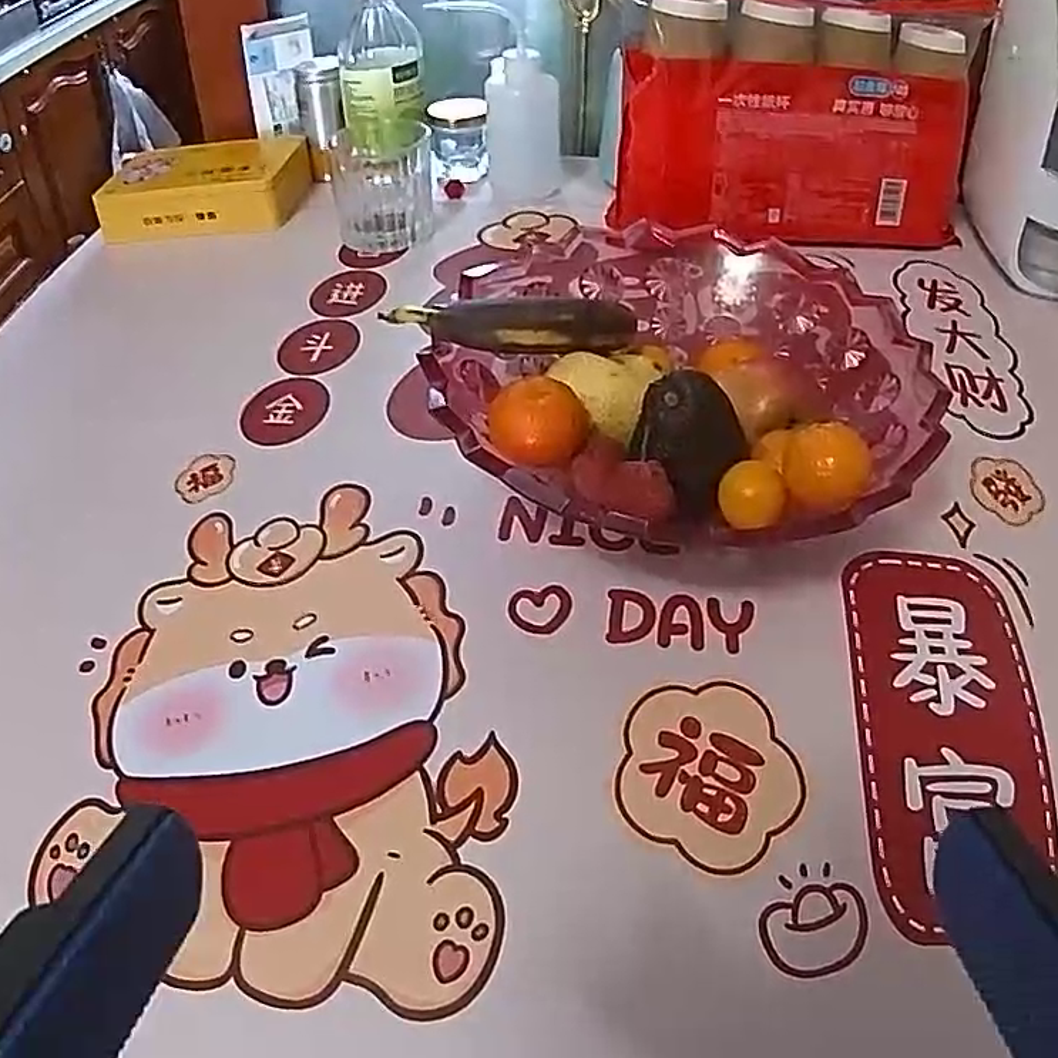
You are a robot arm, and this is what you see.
Counting pixel columns from the left edge, does the dark avocado sit in a higher-numbered column than the dark banana?
Yes
If this photo were rotated 90 degrees clockwise, would the dark banana be below or above the dark avocado?
Above
